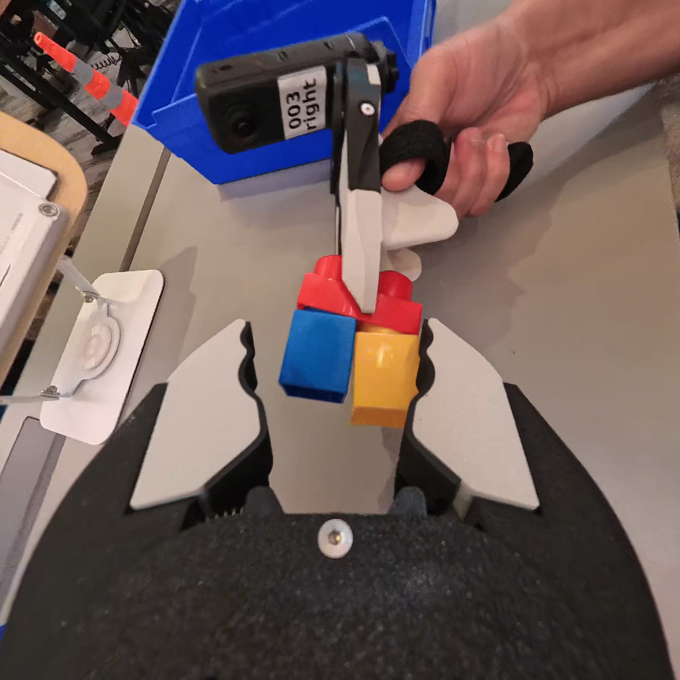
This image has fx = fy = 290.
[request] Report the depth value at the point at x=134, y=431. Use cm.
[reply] About 7 cm from the camera.
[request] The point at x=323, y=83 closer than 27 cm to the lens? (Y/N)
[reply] Y
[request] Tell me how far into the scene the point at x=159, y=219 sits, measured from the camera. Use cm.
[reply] It's about 42 cm away.
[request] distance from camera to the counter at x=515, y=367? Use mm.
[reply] It's 196 mm away.
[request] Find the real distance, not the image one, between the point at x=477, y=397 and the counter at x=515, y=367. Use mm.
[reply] That's roughly 139 mm.
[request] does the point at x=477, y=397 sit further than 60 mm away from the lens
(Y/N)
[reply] Y
